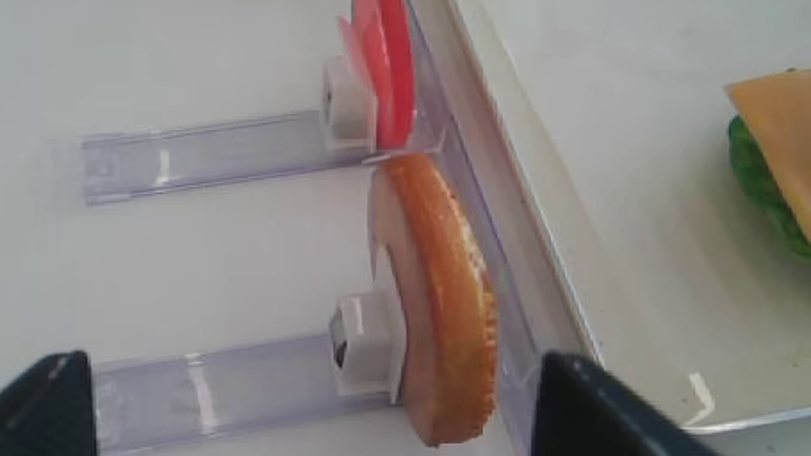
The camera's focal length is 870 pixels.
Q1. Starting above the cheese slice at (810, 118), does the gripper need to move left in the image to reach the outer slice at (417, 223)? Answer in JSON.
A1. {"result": "yes"}

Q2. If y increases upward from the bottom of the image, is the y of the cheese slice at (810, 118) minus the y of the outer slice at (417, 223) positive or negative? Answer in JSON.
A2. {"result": "positive"}

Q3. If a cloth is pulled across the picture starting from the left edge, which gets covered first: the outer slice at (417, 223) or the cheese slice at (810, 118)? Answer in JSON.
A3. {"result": "the outer slice"}

